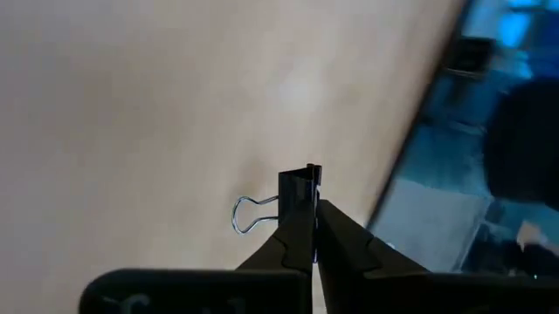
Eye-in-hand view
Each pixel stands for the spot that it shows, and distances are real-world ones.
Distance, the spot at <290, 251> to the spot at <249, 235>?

Around 0.169m

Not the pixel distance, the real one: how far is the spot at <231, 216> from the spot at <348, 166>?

Around 0.141m

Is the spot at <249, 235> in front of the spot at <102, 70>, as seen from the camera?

No

